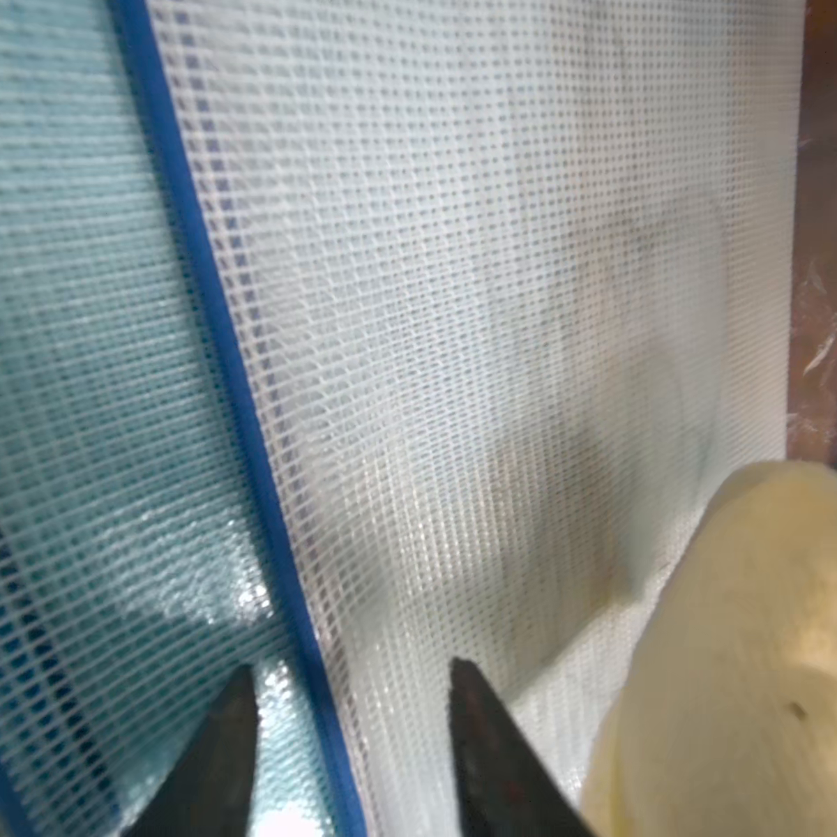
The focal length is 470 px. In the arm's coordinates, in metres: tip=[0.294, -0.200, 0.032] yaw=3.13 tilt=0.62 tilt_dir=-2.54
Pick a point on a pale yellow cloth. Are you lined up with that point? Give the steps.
Pale yellow cloth: pixel (728, 745)
Going straight down, the gripper lands at: (324, 647)
Gap right in the picture ≈ 0.065 m
Gap up in the picture ≈ -0.011 m
Picture right, in the arm's axes = (cos(yaw), sin(yaw)) = (cos(3.13), sin(3.13)) = (-1.000, 0.012)
Picture up, in the arm's axes = (-sin(yaw), cos(yaw)) = (-0.012, -1.000)
Move = gap right * picture right + gap up * picture up = 0.065 * (-1.000, 0.012) + (-0.011) * (-0.012, -1.000) = (-0.065, 0.012) m
Goal = tip + move = (0.294, -0.200) + (-0.065, 0.012) = (0.229, -0.188) m
Distance to move = sqrt((-0.065)^2 + 0.012^2) = 0.066 m
Lined up (within 0.02 m)? 0.066 >= 0.02, so no
